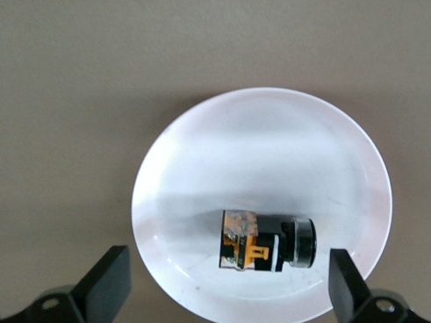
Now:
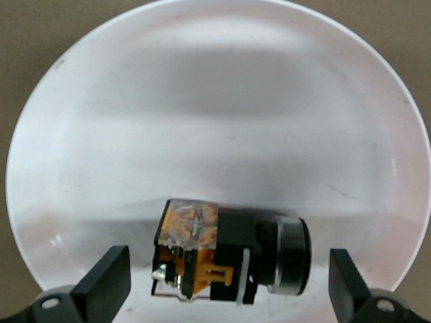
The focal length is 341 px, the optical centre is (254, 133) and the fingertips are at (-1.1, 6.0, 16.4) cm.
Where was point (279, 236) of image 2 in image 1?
[296, 230]
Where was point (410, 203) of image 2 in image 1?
[378, 208]
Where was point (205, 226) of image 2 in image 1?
[250, 224]
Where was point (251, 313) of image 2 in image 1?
[280, 278]
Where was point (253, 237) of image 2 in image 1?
[279, 229]
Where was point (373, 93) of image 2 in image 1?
[349, 137]
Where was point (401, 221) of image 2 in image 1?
[373, 220]
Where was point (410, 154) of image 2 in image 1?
[375, 176]
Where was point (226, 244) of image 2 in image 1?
[263, 232]
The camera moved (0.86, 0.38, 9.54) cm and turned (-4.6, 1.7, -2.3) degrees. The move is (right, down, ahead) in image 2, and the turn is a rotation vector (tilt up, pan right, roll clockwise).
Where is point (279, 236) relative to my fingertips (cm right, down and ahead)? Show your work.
Same point in image 1: (296, 230)
Lens distortion: small
With the camera's turn undone = (296, 230) rotated by (4.6, -1.7, 2.3) degrees = (282, 202)
Disparity in y = 202 - 236 = -34 px
Pixels from centre = 202 - 133 = 69 px
Depth = (focal length * move down - pixels from centre * move ahead) / disparity = (341 * 0.38 - 69 * 9.54) / (-34) = (129.58 - 658.26) / (-34) = -528.68 / (-34) = 15.5 cm
Right of the camera = (x - centre x) * depth / focal length = (279 - 254) * 15.5 / 341 = 1.1 cm
Down from the camera = (y - centre y) * depth / focal length = (236 - 133) * 15.5 / 341 = 4.7 cm
Offset = (right, down, depth) - fingertips = (1.1, 4.7, 15.5) - (-1.1, 6.0, 16.4) = (2.2, -1.3, -0.9) cm
Between the fingers? maybe
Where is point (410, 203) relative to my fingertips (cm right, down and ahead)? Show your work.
Same point in image 1: (378, 208)
Lens distortion: small
With the camera's turn undone = (378, 208) rotated by (4.6, -1.7, 2.3) degrees = (362, 184)
Disparity in x = 362 - 410 = -48 px
Pixels from centre = 362 - 254 = 108 px
Depth = (focal length * move right - pixels from centre * move ahead) / disparity = (341 * 0.86 - 108 * 9.54) / (-48) = (293.26 - 1030.32) / (-48) = -737.06 / (-48) = 15.4 cm
Right of the camera = (x - centre x) * depth / focal length = (410 - 254) * 15.4 / 341 = 7.0 cm
Down from the camera = (y - centre y) * depth / focal length = (203 - 133) * 15.4 / 341 = 3.2 cm
Offset = (right, down, depth) - fingertips = (7.0, 3.2, 15.4) - (-1.1, 6.0, 16.4) = (8.1, -2.8, -1.0) cm
Between the fingers? no
